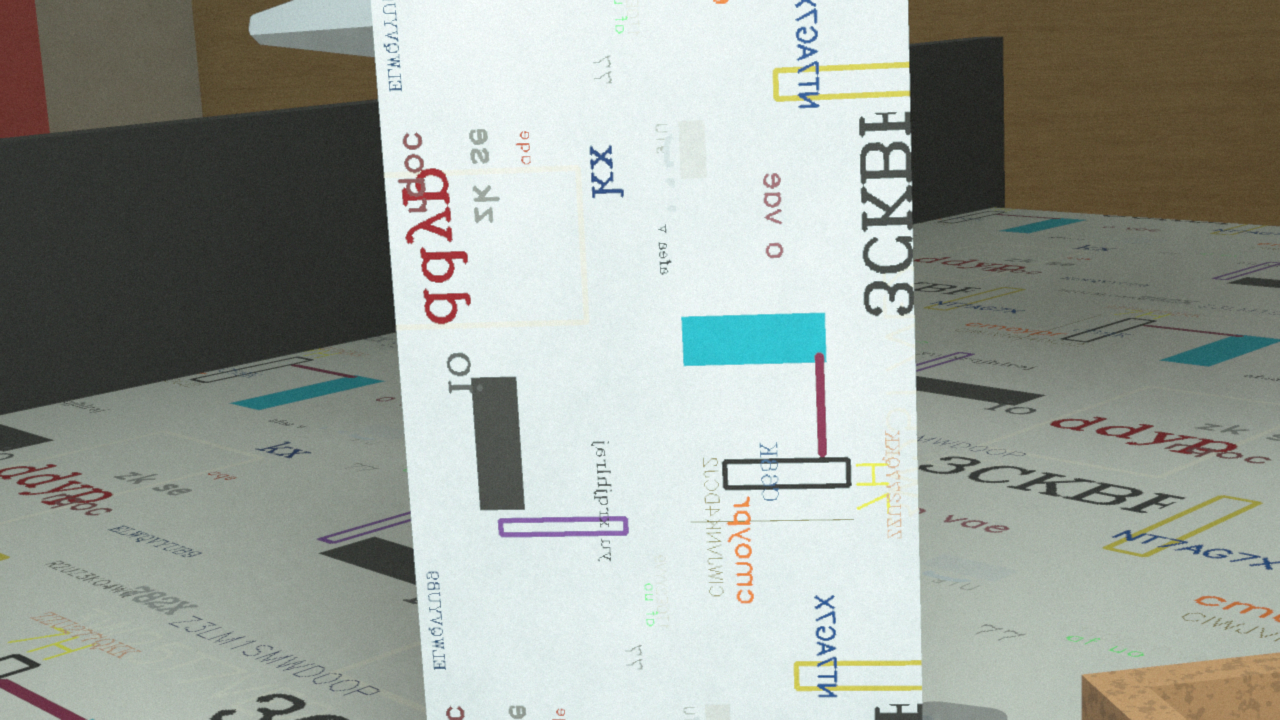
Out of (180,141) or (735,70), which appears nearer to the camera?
(735,70)

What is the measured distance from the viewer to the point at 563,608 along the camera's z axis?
27.3 centimetres

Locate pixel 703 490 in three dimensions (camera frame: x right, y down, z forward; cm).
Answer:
(0.9, 1.9, 26.7)

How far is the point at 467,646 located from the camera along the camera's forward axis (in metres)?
0.276

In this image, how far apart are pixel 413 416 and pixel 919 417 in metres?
0.416

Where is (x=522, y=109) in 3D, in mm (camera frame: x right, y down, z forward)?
(-16, -34, 258)

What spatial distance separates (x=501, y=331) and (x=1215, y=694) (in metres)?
0.107

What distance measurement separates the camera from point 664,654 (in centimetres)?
27.3

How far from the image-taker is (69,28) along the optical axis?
4038mm

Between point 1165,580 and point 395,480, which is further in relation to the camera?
point 395,480

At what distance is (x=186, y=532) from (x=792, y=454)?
1.135 ft

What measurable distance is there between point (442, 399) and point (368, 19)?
0.729 ft

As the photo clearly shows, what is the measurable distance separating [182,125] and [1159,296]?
0.444 meters

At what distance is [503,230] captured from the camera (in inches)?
10.32

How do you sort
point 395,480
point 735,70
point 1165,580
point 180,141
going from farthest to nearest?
1. point 180,141
2. point 395,480
3. point 1165,580
4. point 735,70

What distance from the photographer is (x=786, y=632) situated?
0.885 ft

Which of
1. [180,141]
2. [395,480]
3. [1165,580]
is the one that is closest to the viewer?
[1165,580]

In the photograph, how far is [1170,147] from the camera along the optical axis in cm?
361.1

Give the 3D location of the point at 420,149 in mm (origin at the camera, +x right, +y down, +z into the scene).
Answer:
(-31, -29, 261)

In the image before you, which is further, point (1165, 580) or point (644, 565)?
point (1165, 580)

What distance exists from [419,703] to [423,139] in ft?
0.651

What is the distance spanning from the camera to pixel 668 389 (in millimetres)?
264

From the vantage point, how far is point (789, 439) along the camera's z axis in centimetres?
26.4
